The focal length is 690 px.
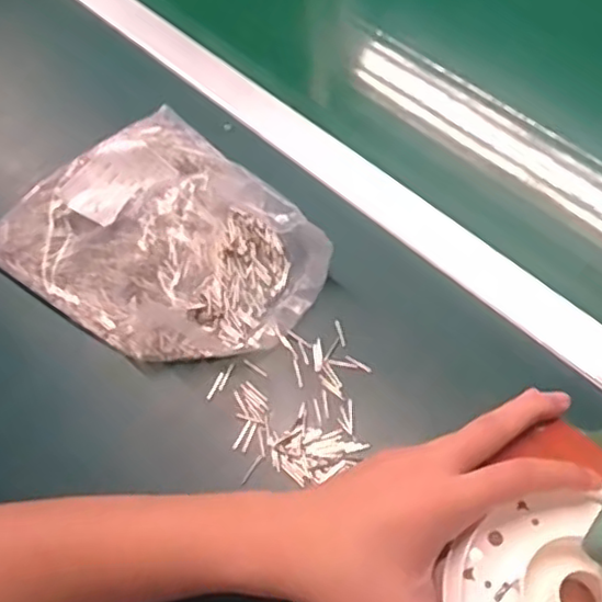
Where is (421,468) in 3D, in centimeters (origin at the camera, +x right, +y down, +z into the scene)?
(6.3, 8.8, 36.0)

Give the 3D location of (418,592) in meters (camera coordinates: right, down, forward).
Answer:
(0.057, 0.141, 0.334)

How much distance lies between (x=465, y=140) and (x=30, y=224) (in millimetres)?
364

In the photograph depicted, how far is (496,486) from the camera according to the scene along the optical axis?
0.35 m

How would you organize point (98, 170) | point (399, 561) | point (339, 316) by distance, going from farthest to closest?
point (98, 170) > point (339, 316) > point (399, 561)

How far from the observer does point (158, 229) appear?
0.52 meters

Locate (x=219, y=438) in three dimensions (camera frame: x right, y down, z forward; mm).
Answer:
(-54, 92, 467)

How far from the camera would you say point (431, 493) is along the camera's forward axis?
1.160 ft

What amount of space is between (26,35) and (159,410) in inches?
22.56

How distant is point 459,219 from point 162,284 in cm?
24.8

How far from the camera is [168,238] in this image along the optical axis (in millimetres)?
527

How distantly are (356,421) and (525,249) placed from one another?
0.701 feet

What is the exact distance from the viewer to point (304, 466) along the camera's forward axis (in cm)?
45.3

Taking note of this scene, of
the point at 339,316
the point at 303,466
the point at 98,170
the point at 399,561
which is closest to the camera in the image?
the point at 399,561

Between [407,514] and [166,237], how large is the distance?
0.929 feet

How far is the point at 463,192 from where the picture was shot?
561 mm

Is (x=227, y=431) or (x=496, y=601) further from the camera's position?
(x=227, y=431)

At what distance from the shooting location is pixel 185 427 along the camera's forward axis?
0.47 m

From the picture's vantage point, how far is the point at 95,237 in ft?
1.75

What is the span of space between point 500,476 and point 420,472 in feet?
0.14

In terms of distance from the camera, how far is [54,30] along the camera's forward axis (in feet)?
2.76

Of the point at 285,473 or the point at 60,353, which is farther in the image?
the point at 60,353
